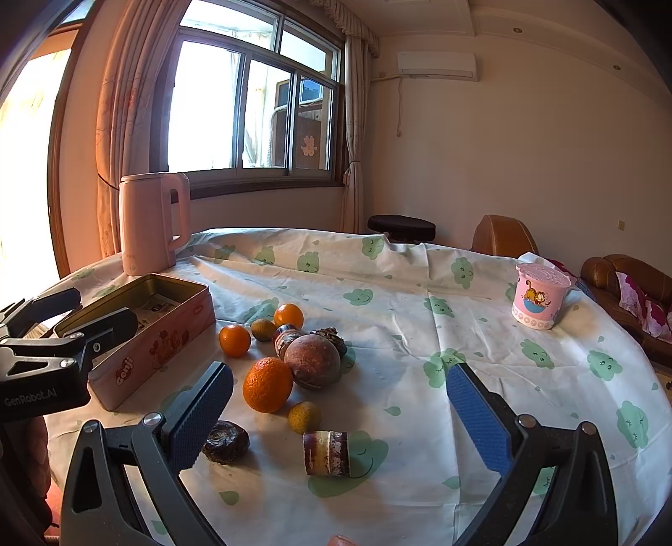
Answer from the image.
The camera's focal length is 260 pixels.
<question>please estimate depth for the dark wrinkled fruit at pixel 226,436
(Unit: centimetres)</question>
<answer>14.5 cm.</answer>
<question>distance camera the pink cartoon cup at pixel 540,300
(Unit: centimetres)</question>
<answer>30.2 cm.</answer>
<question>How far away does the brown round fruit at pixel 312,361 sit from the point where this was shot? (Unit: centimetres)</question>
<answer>20.3 cm.</answer>
